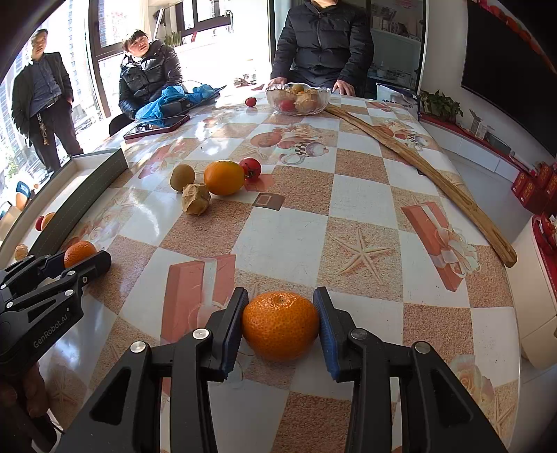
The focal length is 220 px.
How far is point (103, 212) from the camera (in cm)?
18.8
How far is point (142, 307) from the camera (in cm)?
12.2
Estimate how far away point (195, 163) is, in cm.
23.9
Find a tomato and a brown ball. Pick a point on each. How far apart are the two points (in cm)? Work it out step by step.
Tomato: at (251, 168), depth ~ 19.7 cm
Brown ball: at (182, 177), depth ~ 18.9 cm
Gap in the image plane ~ 6.9 cm
Depth gap = 19.7 - 18.9 = 0.8 cm
Straight-line distance = sqrt(gap in the image plane**2 + depth gap**2) = sqrt(6.9**2 + 0.8**2) = 6.9 cm
